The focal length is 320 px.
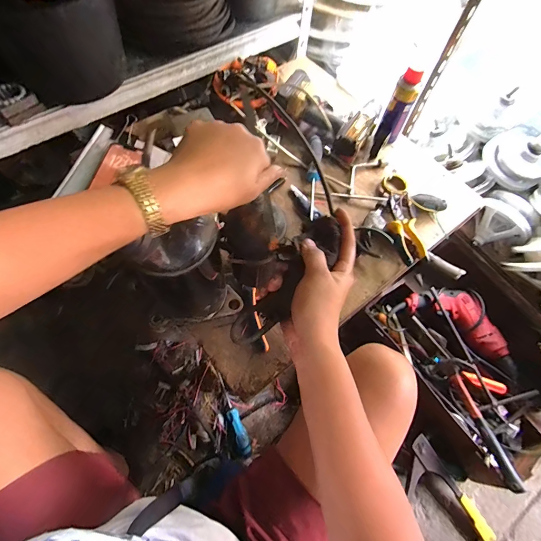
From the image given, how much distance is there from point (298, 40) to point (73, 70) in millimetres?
556

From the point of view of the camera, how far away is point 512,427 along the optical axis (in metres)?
0.72

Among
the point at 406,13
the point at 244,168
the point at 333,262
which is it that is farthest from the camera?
the point at 406,13

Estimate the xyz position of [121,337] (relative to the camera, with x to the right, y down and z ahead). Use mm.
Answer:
(-386, 173, 841)

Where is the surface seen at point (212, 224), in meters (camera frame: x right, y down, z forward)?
(-0.069, -0.054, 0.383)

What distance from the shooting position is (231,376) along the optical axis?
0.53 metres

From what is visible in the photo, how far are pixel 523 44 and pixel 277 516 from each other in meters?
1.05

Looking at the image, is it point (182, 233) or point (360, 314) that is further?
point (360, 314)

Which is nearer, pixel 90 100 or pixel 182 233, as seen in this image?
pixel 182 233

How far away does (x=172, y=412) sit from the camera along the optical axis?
785 millimetres

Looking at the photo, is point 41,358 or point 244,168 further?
point 41,358

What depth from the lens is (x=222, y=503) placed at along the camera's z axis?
47.7 centimetres

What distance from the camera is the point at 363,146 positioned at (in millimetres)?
732

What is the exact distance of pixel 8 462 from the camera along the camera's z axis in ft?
1.41

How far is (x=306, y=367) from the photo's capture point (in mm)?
304

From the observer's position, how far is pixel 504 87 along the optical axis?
30.37 inches

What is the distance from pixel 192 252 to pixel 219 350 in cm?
23.6

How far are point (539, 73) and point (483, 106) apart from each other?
11.3 cm

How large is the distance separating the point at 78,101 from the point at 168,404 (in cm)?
69.3

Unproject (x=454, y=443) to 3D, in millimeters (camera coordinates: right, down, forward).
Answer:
(399, 375, 704)

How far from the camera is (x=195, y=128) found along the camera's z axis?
29.0 cm

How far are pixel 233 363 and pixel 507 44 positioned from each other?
93.3cm

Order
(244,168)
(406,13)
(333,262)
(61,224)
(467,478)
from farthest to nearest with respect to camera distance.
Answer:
(406,13) > (467,478) > (333,262) > (244,168) > (61,224)
